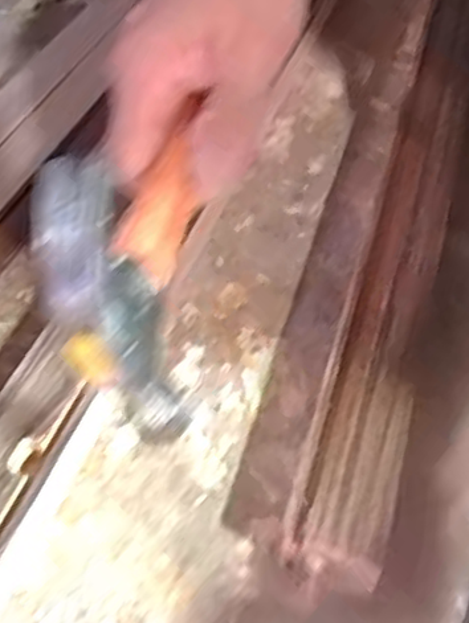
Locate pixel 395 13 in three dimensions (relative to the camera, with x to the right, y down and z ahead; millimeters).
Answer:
(158, -291, 743)

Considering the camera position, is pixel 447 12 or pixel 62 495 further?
pixel 447 12

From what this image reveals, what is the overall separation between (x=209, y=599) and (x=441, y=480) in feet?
0.428

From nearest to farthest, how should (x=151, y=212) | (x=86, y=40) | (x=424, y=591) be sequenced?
(x=151, y=212) → (x=424, y=591) → (x=86, y=40)

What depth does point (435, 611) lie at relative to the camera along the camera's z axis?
393mm

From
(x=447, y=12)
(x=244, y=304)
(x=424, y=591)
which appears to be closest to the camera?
(x=424, y=591)

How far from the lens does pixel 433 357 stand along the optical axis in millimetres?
449

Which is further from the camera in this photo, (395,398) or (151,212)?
(395,398)

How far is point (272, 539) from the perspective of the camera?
0.404 meters

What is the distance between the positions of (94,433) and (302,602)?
0.433 ft

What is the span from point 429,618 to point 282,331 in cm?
16.5

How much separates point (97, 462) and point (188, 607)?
84 mm

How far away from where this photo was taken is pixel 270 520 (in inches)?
16.11

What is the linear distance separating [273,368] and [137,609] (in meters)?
0.145

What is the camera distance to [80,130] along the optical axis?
528mm

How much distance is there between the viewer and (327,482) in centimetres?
38.9

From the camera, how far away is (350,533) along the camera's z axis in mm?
374

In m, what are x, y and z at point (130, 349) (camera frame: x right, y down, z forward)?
(-0.034, 0.011, 0.261)

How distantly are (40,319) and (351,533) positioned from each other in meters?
0.223

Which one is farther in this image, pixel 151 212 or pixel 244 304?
pixel 244 304

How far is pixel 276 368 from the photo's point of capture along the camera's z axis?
0.465m

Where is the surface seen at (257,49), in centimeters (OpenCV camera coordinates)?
(0.9, -10.4, 30.1)

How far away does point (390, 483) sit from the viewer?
1.276ft
